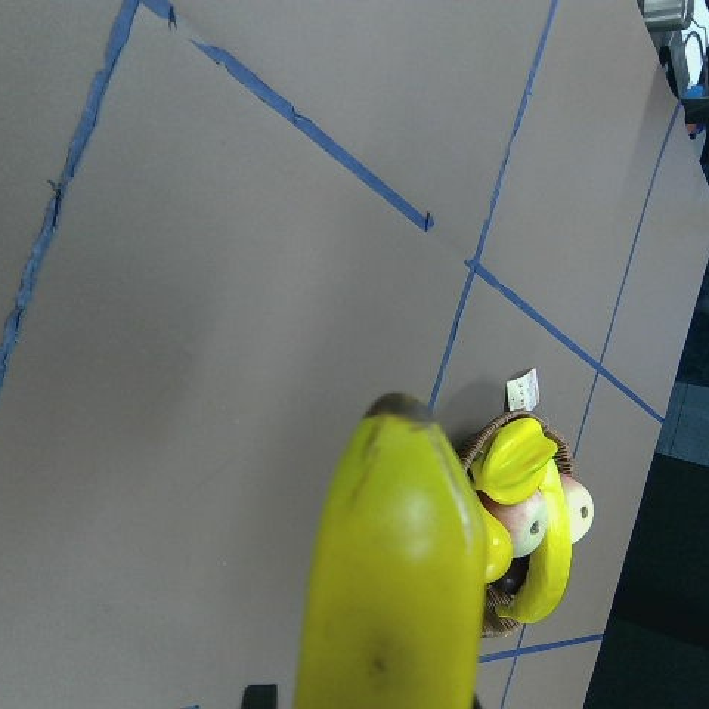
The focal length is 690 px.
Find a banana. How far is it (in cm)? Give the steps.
Location: (393, 613)
Opposite edges: (316, 547), (483, 568)
Apparent size = √((483 - 316)² + (568 - 547)²) = 168 px
True size ≈ 3.1 cm
Distance = focal length · true size / apparent size = 690 · 3.1 / 168 = 12.7 cm
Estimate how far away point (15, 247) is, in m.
0.32
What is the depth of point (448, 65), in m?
0.55
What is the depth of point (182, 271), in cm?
39.4
